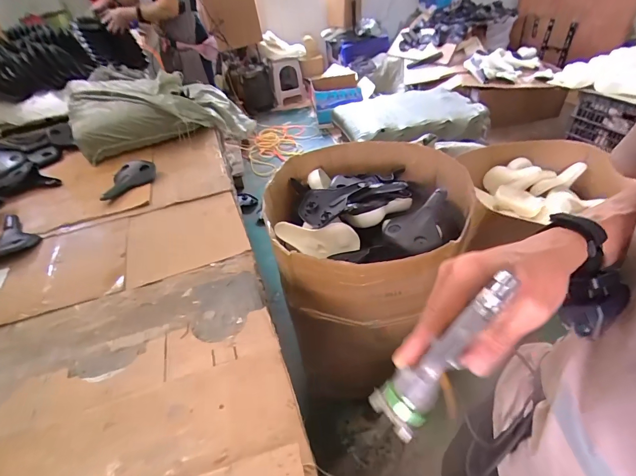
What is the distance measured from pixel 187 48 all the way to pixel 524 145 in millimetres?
2106

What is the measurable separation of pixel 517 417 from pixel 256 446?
1.342 ft

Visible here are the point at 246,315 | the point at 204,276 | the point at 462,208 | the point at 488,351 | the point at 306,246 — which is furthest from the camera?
the point at 462,208

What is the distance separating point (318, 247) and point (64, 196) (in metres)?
1.135

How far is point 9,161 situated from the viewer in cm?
157.5

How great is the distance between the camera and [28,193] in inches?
57.45

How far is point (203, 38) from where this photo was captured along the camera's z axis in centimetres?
237.1

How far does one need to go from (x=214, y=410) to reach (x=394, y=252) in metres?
0.614

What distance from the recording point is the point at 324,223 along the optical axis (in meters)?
1.064

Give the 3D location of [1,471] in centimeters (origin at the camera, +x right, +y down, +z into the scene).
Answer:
(-54.4, 40.2, 60.0)

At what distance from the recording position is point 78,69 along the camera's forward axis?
2.224 metres

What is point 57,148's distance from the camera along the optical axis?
169.4cm

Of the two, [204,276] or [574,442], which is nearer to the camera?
[574,442]

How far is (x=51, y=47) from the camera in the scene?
2.098m

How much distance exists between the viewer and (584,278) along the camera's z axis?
0.284 m

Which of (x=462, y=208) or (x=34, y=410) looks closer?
(x=34, y=410)

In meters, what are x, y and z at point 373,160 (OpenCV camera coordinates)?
(0.218, -0.305, 1.377)

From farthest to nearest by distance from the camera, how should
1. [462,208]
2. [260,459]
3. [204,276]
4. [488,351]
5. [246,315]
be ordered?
[462,208] → [204,276] → [246,315] → [260,459] → [488,351]

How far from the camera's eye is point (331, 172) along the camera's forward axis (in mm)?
1412

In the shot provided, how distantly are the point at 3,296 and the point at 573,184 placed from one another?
2338 millimetres

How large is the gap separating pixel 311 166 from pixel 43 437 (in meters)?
1.086

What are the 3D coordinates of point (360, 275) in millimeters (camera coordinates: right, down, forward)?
(106, 94, 875)

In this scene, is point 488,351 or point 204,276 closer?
point 488,351
